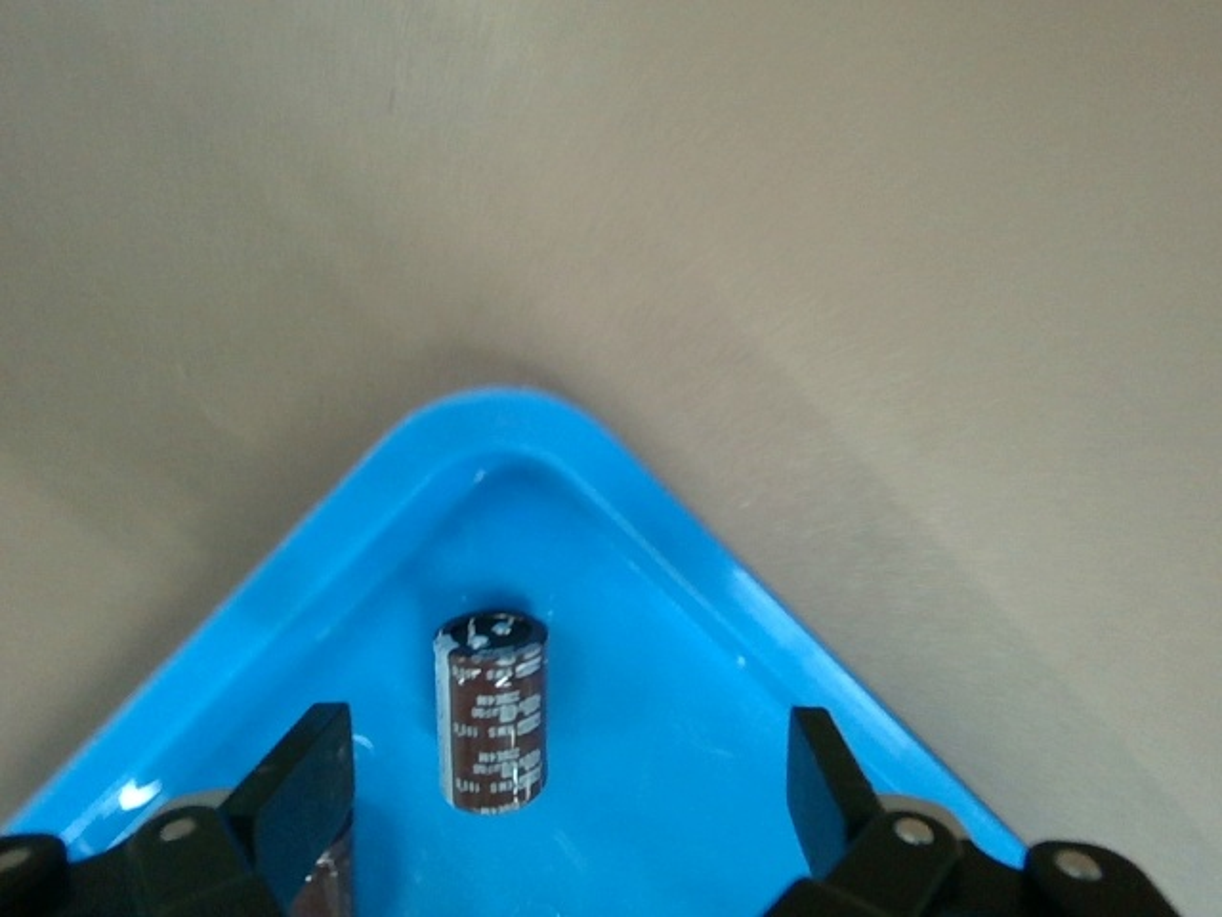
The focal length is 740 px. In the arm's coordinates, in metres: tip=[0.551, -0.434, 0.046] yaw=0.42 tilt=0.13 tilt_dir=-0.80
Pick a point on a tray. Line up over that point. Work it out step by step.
Tray: pixel (499, 497)
Where the gripper would land: (573, 652)
Gap right in the picture ≈ -0.019 m
Gap up in the picture ≈ 0.047 m
Picture right, in the arm's axes = (cos(yaw), sin(yaw)) = (cos(0.42), sin(0.42)) = (0.913, 0.408)
Picture up, in the arm's axes = (-sin(yaw), cos(yaw)) = (-0.408, 0.913)
Move = gap right * picture right + gap up * picture up = -0.019 * (0.913, 0.408) + 0.047 * (-0.408, 0.913) = (-0.037, 0.035) m
Target = tip + move = (0.551, -0.434) + (-0.037, 0.035) = (0.514, -0.399) m
Length of the move = sqrt((-0.037)^2 + 0.035^2) = 0.051 m
Lined up before the move (within 0.02 m)? 0.051 >= 0.02, so no
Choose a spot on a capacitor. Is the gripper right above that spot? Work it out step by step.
Capacitor: pixel (489, 654)
Where the gripper would land: (573, 652)
Gap right in the picture ≈ -0.020 m
Gap up in the picture ≈ 0.014 m
Picture right, in the arm's axes = (cos(yaw), sin(yaw)) = (cos(0.42), sin(0.42)) = (0.913, 0.408)
Picture up, in the arm's axes = (-sin(yaw), cos(yaw)) = (-0.408, 0.913)
Move = gap right * picture right + gap up * picture up = -0.020 * (0.913, 0.408) + 0.014 * (-0.408, 0.913) = (-0.024, 0.005) m
Target = tip + move = (0.551, -0.434) + (-0.024, 0.005) = (0.527, -0.429) m
Length of the move = sqrt((-0.024)^2 + 0.005^2) = 0.025 m
Lined up (within 0.02 m)? 0.025 >= 0.02, so no
